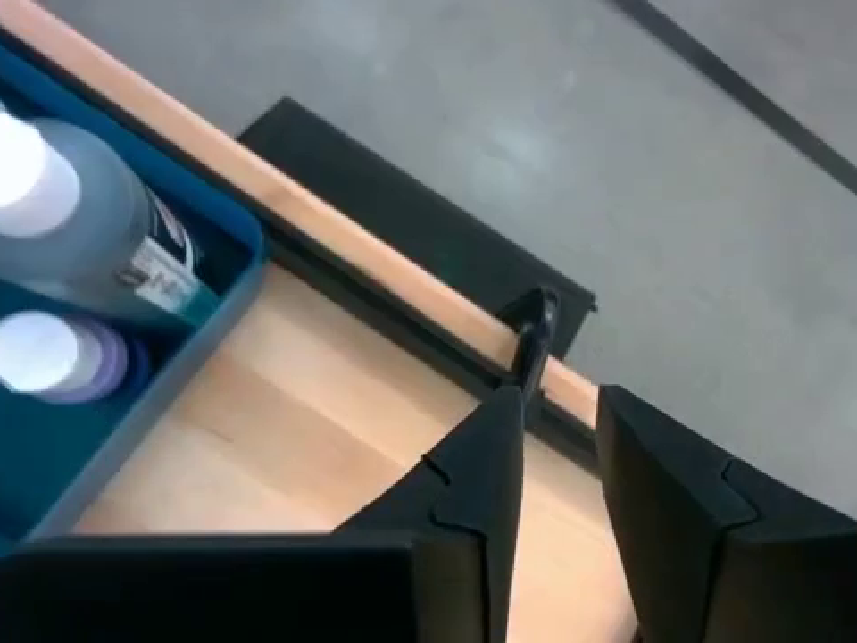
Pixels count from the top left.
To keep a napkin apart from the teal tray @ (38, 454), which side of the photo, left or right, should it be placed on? Right.
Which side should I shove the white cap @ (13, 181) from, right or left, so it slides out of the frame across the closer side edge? Right.
